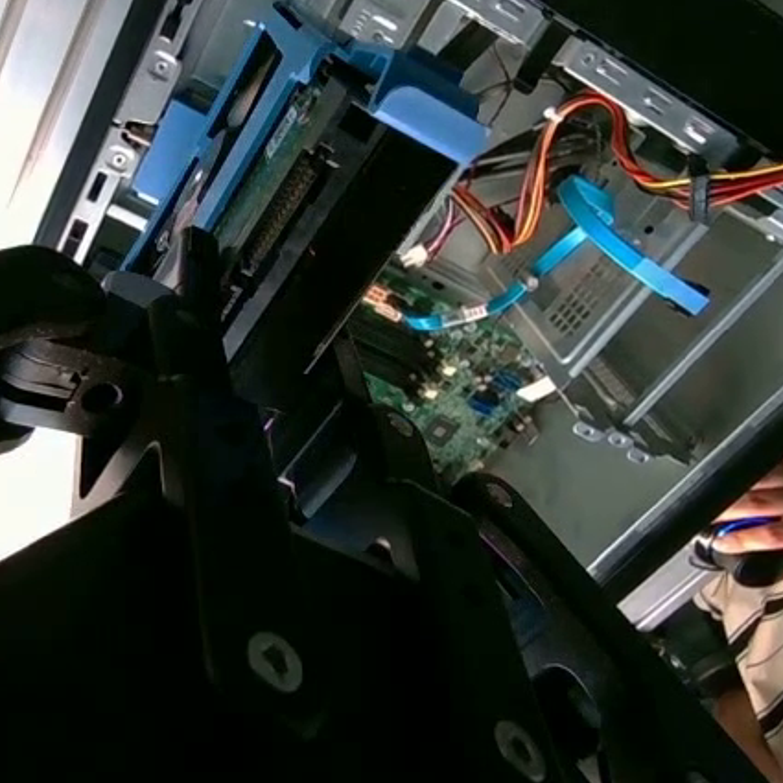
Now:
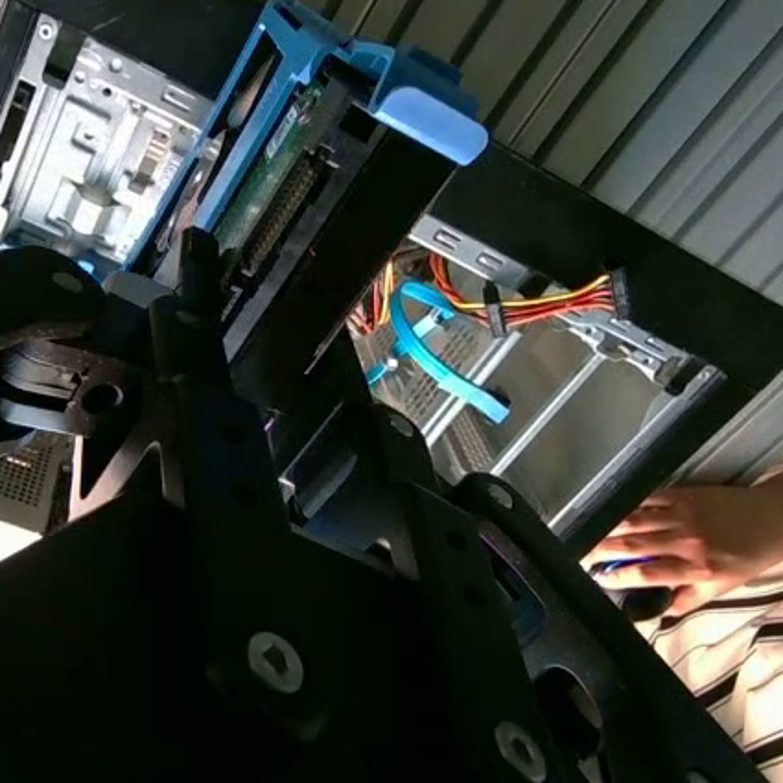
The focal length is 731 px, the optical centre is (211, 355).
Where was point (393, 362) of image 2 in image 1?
[533, 281]
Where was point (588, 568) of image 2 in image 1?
[702, 532]
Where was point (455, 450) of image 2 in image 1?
[594, 381]
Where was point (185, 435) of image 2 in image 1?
on the gripper
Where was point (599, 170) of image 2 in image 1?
hidden
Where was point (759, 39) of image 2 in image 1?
out of view
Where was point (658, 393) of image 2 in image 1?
out of view
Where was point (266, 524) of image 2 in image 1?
on the gripper
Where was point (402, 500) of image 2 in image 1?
on the gripper
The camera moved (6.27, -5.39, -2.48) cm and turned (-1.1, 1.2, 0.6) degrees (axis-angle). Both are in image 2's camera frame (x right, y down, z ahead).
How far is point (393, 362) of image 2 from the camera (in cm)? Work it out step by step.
Same point in image 1: (533, 281)
Lens distortion: small
Corrected for the turn = (533, 281) rotated by (1.1, -1.2, -0.6) degrees = (515, 264)
Shift in x = 515 - 393 = 122 px
Pixels from centre = 515 - 211 = 304 px
Depth = (focal length * move right - pixels from centre * move ahead) / shift = (731 * 6.27 - 304 * (-2.48)) / 122 = (4583.37 - (-753.92)) / 122 = 5337.29 / 122 = 43.7 cm
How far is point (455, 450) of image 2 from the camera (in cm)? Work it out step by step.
Same point in image 1: (594, 381)
Lens distortion: small
Corrected for the turn = (594, 381) rotated by (1.1, -1.2, -0.6) degrees = (575, 363)
Shift in x = 575 - 455 = 120 px
Pixels from centre = 575 - 211 = 364 px
Depth = (focal length * move right - pixels from centre * move ahead) / shift = (731 * 6.27 - 364 * (-2.48)) / 120 = (4583.37 - (-902.72)) / 120 = 5486.09 / 120 = 45.7 cm
